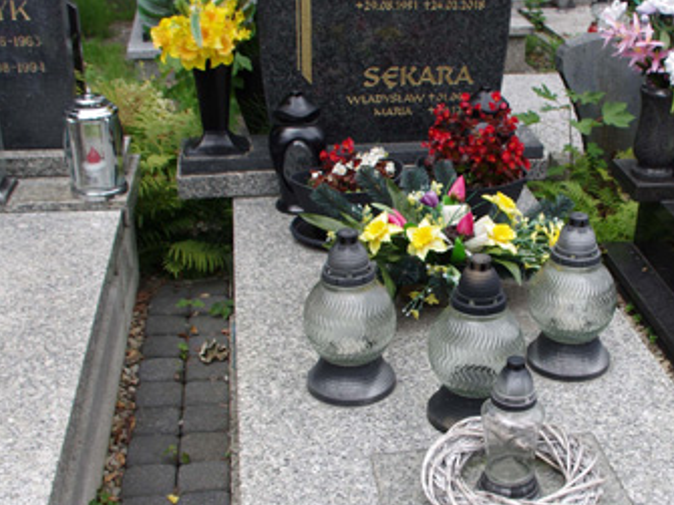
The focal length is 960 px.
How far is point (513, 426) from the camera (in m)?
1.579
